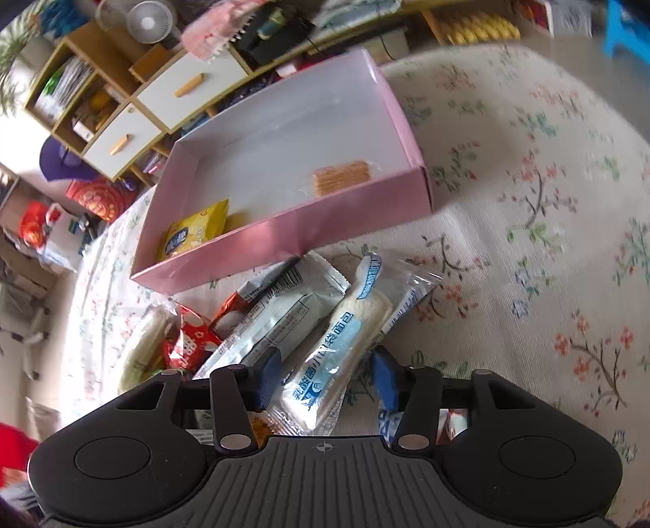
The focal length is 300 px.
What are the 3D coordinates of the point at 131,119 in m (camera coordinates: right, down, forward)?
(-0.700, -0.582, 0.813)

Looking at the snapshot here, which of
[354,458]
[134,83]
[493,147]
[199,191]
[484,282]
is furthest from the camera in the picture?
[134,83]

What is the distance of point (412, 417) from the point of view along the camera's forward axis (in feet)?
0.22

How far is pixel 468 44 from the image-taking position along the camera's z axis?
70.4cm

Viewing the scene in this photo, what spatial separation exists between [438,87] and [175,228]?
28.6 cm

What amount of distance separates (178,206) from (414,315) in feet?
0.90

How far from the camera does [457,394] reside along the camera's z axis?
0.08 meters

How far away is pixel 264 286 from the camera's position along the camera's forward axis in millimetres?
181

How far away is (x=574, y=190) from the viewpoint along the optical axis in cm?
14.2

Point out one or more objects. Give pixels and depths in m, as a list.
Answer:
- blue label (337, 353): 0.127 m

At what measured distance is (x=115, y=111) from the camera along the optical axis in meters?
0.78

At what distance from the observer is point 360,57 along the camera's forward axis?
0.24 metres

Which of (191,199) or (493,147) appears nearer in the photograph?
(493,147)

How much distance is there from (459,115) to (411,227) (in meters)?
0.12

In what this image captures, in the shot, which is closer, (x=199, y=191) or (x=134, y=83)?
(x=199, y=191)

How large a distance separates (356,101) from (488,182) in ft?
0.55

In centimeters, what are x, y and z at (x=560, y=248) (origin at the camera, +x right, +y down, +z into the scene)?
(13.5, -1.8, 13.6)

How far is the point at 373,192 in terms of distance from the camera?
0.537 ft
